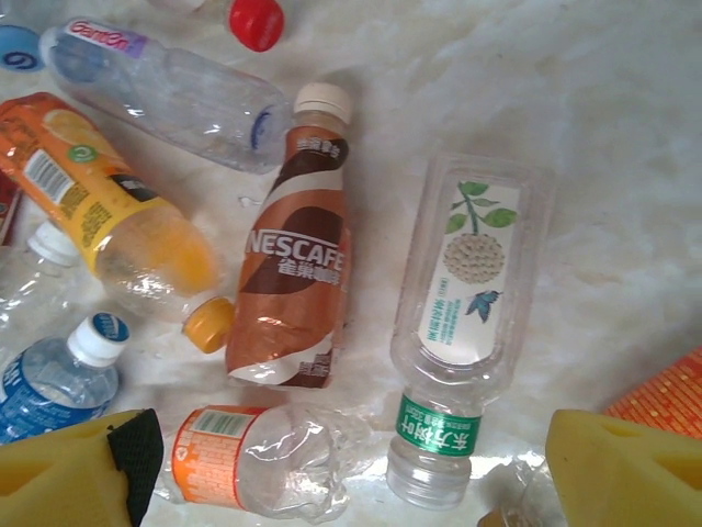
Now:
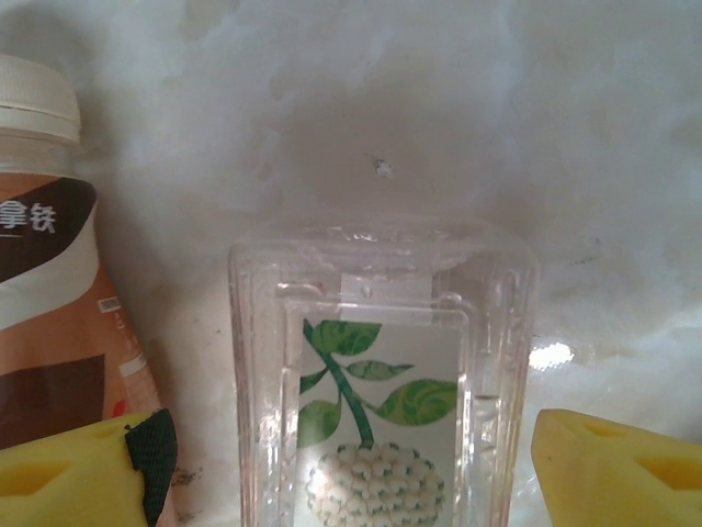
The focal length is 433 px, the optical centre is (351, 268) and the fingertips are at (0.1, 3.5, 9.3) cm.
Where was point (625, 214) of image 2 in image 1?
[621, 201]
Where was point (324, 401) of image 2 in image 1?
[460, 214]
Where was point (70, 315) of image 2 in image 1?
[334, 195]
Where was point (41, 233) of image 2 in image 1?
[330, 157]
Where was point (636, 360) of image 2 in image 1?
[623, 286]
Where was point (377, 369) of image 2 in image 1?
[485, 202]
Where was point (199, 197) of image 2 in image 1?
[394, 165]
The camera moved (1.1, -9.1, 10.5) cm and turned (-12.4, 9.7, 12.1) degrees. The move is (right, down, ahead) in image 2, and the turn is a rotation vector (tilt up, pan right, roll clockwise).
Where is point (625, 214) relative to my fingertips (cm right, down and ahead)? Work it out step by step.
In image 1: (621, 201)
Lens distortion: small
With the camera's turn undone = (621, 201) rotated by (12.4, -9.7, -12.1) degrees = (514, 62)
Disparity in y = 62 − 214 = -152 px
Pixels from centre = 62 − 268 = -206 px
Depth = (focal length × move down − pixels from centre × move ahead) / disparity = (433 × (-9.1) − (-206) × 10.5) / (-152) = (-3940.3 − (-2163)) / (-152) = -1777.3 / (-152) = 11.7 cm
Right of the camera = (x − centre x) × depth / focal length = (625 − 351) × 11.7 / 433 = 7.4 cm
Down from the camera = (y − centre y) × depth / focal length = (214 − 268) × 11.7 / 433 = -1.5 cm
Offset = (right, down, depth) − fingertips = (7.4, -1.5, 11.7) − (0.1, 3.5, 9.3) = (7.3, -5.0, 2.4) cm
Would the fingertips close on that exact spot? no
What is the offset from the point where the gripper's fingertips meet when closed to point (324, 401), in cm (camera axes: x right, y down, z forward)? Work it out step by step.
In image 1: (460, 214)
Lens distortion: small
With the camera's turn undone = (460, 214) rotated by (12.4, -9.7, -12.1) degrees = (365, 103)
Disparity in y = 103 − 401 = -298 px
Pixels from centre = 103 − 268 = -165 px
Depth = (focal length × move down − pixels from centre × move ahead) / disparity = (433 × (-9.1) − (-165) × 10.5) / (-298) = (-3940.3 − (-1732.5)) / (-298) = -2207.8 / (-298) = 7.4 cm
Right of the camera = (x − centre x) × depth / focal length = (324 − 351) × 7.4 / 433 = -0.5 cm
Down from the camera = (y − centre y) × depth / focal length = (401 − 268) × 7.4 / 433 = 2.3 cm
Offset = (right, down, depth) − fingertips = (-0.5, 2.3, 7.4) − (0.1, 3.5, 9.3) = (-0.6, -1.2, -1.9) cm
Would the fingertips close on that exact spot? no
